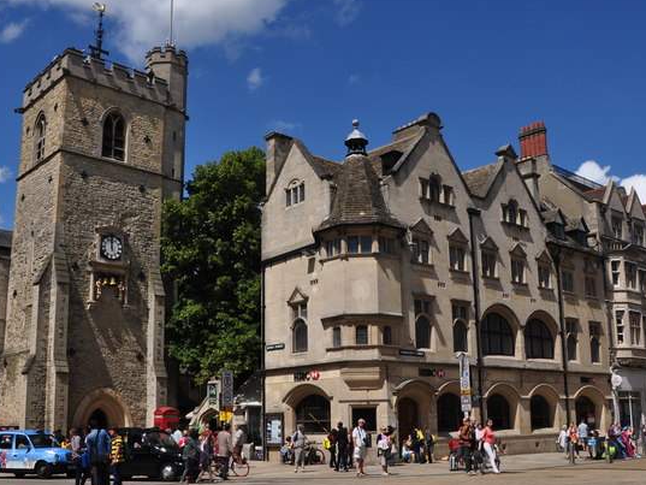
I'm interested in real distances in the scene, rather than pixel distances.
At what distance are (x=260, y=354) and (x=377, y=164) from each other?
10.4 metres

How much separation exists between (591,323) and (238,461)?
2283 cm

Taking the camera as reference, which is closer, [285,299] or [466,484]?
[466,484]

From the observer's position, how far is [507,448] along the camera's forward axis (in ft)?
112

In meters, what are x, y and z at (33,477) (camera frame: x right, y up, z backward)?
(-10.10, -8.17, -26.32)

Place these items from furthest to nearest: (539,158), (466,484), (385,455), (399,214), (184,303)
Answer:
1. (539,158)
2. (184,303)
3. (399,214)
4. (385,455)
5. (466,484)

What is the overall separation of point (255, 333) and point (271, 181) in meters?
7.21

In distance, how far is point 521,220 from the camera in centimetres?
3916

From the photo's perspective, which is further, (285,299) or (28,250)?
(28,250)

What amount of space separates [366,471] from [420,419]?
5807 millimetres

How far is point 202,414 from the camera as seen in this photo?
38214mm

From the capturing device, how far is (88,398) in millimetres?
37528

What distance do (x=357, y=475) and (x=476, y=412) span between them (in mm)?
11049

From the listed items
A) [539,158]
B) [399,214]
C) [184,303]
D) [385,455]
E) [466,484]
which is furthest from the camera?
[539,158]

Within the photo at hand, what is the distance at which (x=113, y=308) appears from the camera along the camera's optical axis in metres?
39.8

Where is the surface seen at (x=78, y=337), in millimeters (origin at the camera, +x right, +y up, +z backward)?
(-12214, -4756, -38076)

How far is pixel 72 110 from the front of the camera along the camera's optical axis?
40998 millimetres

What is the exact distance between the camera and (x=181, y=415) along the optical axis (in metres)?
43.9

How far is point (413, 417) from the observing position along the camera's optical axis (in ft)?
105

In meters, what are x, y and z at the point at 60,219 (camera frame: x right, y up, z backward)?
(-13.37, 1.16, -39.05)

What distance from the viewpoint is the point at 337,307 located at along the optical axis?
101ft

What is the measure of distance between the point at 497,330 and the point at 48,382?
21.5 metres
